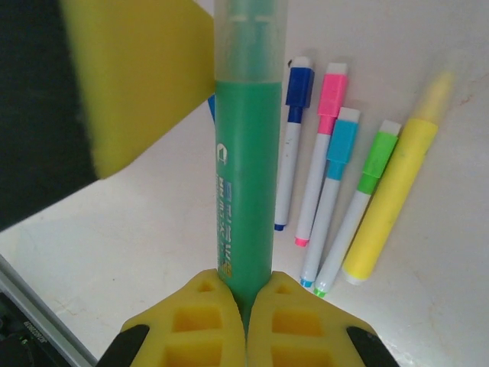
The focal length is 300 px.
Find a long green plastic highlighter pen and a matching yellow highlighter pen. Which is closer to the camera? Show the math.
Long green plastic highlighter pen: pixel (248, 26), depth: about 5.9 cm
Matching yellow highlighter pen: pixel (416, 138), depth: about 15.5 cm
Compare the depths: 5.9 < 15.5
Closer: long green plastic highlighter pen
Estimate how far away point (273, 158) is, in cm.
7.1
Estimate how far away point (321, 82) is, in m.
0.187
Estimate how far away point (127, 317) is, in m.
0.292
